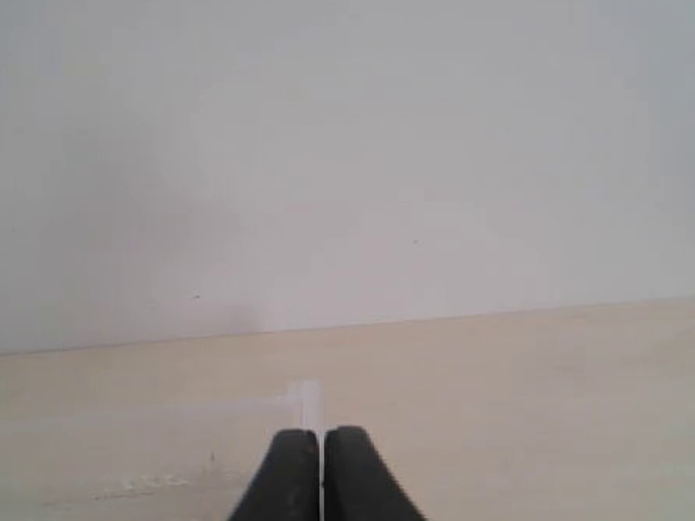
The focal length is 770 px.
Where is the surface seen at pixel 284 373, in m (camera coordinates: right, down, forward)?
(-0.054, 0.096, 0.647)

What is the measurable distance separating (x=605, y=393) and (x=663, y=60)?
0.274 m

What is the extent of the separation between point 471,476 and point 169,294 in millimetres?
343

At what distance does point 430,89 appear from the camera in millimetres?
643

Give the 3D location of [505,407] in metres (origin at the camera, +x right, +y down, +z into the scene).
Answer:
(0.117, 0.109, 0.576)

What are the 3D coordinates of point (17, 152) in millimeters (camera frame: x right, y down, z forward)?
(-281, -93, 648)

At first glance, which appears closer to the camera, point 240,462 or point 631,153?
point 240,462

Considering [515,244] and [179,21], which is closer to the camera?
[179,21]

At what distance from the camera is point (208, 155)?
656 millimetres

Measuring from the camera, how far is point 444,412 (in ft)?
1.880

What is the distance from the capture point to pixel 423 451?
0.526 meters

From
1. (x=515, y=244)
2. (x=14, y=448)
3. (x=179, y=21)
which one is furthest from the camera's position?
(x=515, y=244)

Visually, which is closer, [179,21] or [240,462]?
[240,462]

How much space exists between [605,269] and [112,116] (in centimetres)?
45.9

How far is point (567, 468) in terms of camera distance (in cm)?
50.2

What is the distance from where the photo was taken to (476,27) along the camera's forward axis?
2.048ft

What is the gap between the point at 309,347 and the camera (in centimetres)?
69.3

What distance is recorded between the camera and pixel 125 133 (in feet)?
2.117

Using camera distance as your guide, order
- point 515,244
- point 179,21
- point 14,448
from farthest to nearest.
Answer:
point 515,244
point 179,21
point 14,448

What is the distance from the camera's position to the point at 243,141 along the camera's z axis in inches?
25.70

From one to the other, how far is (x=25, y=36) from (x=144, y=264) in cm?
21.4

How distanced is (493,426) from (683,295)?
29.1cm

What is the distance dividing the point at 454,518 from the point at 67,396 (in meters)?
0.344
